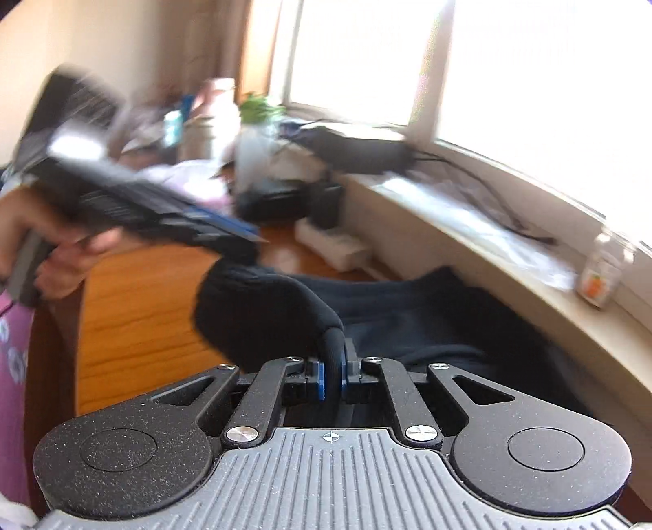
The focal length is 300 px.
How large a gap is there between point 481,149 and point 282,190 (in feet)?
1.045

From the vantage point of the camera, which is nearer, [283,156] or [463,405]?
[463,405]

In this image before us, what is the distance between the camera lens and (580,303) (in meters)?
0.208

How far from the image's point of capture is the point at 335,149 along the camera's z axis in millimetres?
420

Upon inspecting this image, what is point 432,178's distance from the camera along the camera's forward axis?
38.2cm

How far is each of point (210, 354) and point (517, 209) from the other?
38.2 cm

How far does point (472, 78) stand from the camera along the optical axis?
13.83 inches

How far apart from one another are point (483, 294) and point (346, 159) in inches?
10.44

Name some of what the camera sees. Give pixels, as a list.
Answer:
- small jar (601, 277)

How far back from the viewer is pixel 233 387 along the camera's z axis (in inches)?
3.12

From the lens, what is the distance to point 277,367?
8.9 cm

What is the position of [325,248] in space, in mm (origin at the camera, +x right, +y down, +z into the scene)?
(-14, -37, 407)

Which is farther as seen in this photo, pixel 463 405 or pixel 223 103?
pixel 223 103

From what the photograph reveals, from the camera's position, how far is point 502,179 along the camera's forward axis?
1.110ft

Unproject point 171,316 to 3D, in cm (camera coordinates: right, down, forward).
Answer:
(-17.5, 4.4, 28.6)

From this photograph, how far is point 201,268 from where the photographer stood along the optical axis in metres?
0.362

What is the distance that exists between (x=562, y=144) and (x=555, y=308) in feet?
0.761

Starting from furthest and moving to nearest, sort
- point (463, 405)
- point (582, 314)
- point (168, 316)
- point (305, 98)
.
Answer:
point (305, 98)
point (168, 316)
point (582, 314)
point (463, 405)
